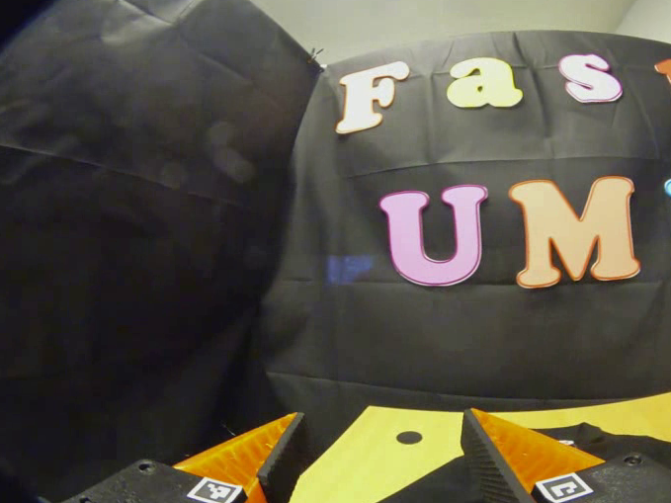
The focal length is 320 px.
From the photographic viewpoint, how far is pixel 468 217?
73.0 centimetres

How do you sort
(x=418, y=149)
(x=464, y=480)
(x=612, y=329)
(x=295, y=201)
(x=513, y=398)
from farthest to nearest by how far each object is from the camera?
1. (x=295, y=201)
2. (x=418, y=149)
3. (x=513, y=398)
4. (x=612, y=329)
5. (x=464, y=480)

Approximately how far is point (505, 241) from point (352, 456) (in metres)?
0.632

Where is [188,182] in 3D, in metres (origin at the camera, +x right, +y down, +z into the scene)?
(-0.326, -0.171, 0.618)

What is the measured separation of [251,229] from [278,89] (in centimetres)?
50.5

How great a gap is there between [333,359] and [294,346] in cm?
12.6

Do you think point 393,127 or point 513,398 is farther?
point 393,127

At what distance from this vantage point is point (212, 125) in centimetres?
65.0

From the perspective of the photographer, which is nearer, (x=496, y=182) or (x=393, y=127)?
(x=496, y=182)

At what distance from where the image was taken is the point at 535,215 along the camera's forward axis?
2.081 ft

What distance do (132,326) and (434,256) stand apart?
719 mm

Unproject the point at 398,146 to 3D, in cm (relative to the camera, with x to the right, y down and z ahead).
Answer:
(17.7, -35.4, 86.6)

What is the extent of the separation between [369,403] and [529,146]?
3.074ft

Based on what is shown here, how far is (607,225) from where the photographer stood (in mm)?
531

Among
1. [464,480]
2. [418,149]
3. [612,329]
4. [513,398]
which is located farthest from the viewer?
[418,149]

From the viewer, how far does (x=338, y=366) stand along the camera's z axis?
2.892 feet

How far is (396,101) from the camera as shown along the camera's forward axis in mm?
887

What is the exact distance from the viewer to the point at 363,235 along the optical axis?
35.24 inches

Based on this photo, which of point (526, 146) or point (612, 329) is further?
point (526, 146)

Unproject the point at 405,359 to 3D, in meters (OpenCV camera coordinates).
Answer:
(0.183, 0.331, 0.784)

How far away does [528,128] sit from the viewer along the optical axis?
654 millimetres

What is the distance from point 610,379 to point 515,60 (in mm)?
1083

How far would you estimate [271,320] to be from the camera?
93.4cm
